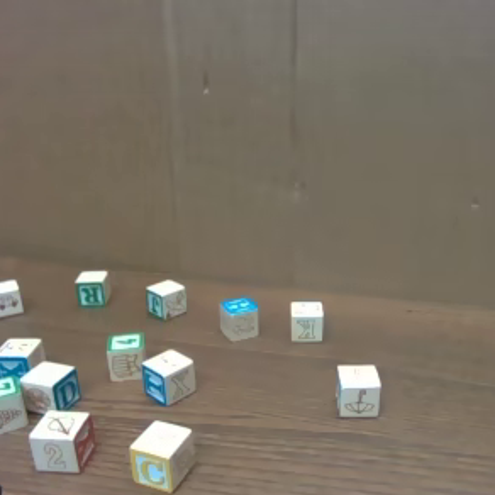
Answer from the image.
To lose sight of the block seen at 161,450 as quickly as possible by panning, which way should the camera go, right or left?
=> Right.
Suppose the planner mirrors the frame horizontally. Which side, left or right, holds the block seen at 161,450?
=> Right.
